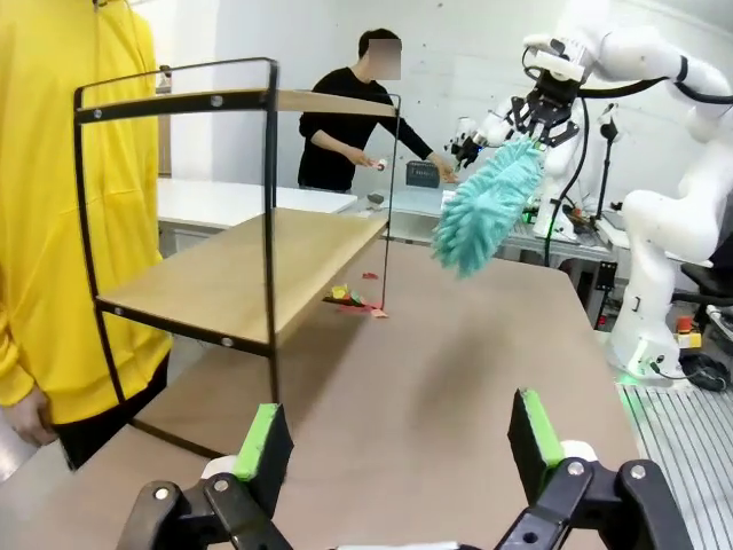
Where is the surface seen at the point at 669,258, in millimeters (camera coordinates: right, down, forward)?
(629, -80, 725)

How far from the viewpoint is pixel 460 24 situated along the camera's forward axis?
2839mm

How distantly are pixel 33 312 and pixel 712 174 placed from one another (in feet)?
4.034

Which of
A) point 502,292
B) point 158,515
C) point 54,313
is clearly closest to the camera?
point 158,515

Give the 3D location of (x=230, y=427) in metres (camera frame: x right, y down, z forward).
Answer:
(-0.160, 0.147, 0.426)

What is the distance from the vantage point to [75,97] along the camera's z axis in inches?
10.18

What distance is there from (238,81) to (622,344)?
202.7 cm

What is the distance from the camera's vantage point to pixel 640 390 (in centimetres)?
72.6

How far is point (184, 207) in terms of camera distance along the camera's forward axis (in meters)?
1.319

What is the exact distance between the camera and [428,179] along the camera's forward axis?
2402 mm

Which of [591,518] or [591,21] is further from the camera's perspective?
[591,21]

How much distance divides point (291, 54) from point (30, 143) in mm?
2369

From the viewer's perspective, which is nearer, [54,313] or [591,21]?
[54,313]

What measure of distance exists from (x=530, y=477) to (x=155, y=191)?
2.589ft

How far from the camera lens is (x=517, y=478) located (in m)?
0.385

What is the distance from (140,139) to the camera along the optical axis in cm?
61.4

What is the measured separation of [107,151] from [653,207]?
99.8 cm

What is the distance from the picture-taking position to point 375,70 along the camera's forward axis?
1.674 m

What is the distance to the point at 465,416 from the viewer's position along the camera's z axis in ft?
1.559

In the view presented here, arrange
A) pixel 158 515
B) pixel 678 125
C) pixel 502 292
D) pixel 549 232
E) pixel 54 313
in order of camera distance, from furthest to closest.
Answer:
pixel 678 125 > pixel 549 232 > pixel 502 292 > pixel 54 313 > pixel 158 515

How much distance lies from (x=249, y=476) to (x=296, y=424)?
14.03 inches

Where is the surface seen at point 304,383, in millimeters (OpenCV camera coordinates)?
(-91, 112, 516)

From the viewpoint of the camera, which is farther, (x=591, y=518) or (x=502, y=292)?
(x=502, y=292)
